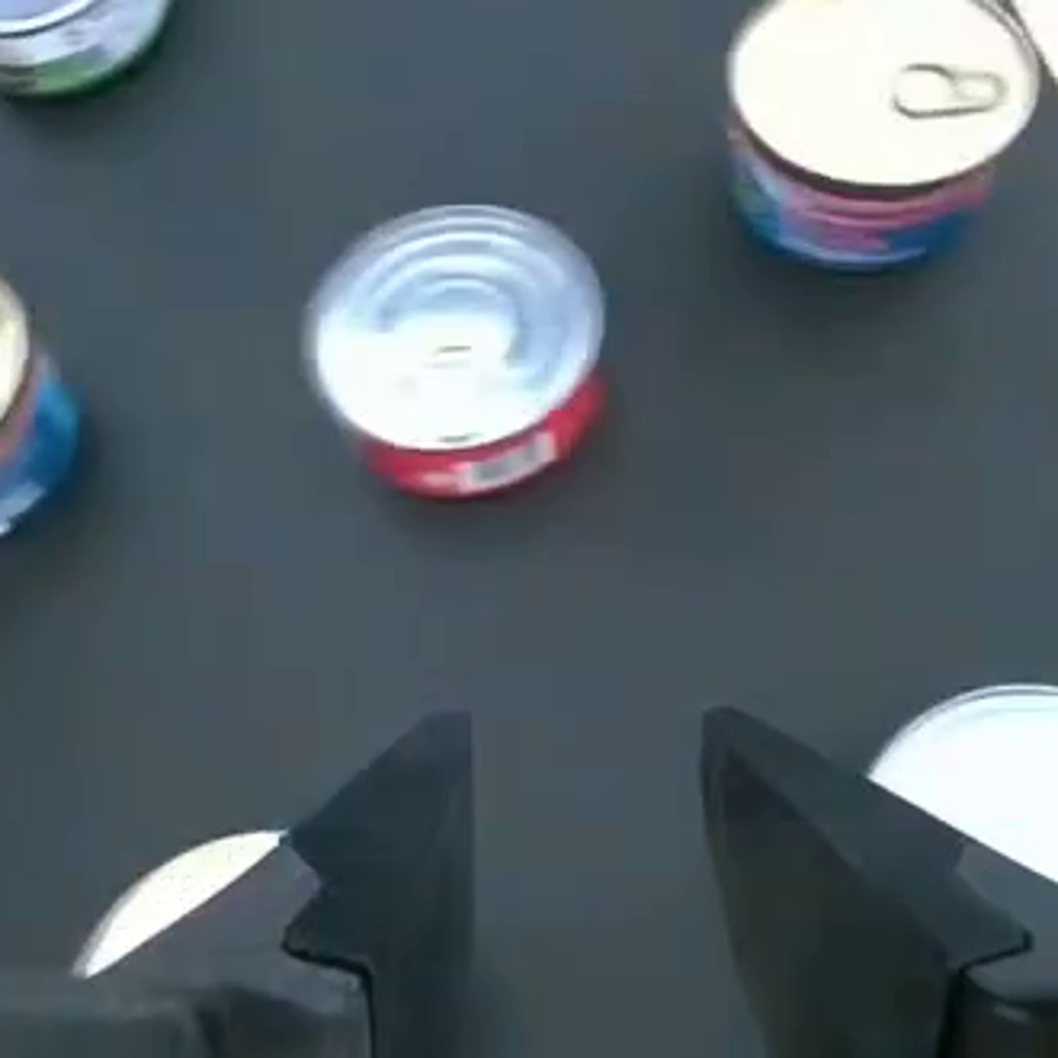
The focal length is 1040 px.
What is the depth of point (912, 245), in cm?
32.8
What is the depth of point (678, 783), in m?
0.285
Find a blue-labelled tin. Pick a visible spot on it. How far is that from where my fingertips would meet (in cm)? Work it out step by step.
Where the fingertips would meet: at (576, 771), depth ~ 11.0 cm
Blue-labelled tin: at (880, 84), depth ~ 31.9 cm
Forward = object depth - fingertip depth = 31.9 - 11.0 = 20.9 cm
Right of the fingertips ~ 11.4 cm
Down from the fingertips ~ -17.5 cm
Distance = sqrt(forward**2 + right**2 + down**2) = sqrt(20.9**2 + 11.4**2 + (-17.5)**2) = 29.5 cm
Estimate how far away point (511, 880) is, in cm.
28.1
